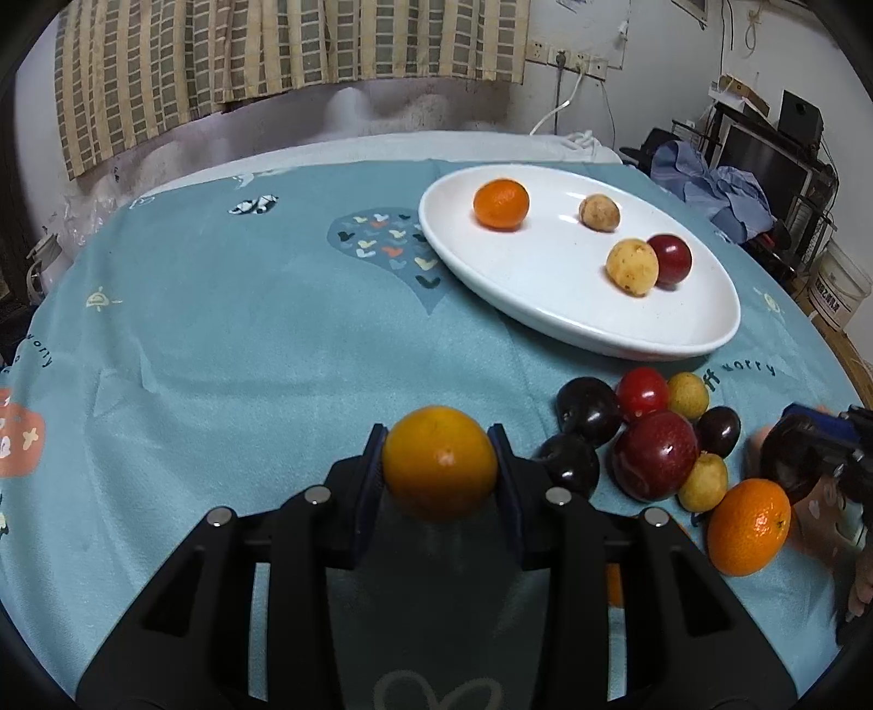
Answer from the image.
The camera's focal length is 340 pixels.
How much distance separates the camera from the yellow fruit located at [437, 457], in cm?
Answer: 9.3 cm
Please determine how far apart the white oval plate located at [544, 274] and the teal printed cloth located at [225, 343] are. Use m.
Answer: 0.203 m
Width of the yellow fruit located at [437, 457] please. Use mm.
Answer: 34 mm
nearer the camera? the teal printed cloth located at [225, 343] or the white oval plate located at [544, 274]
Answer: The teal printed cloth
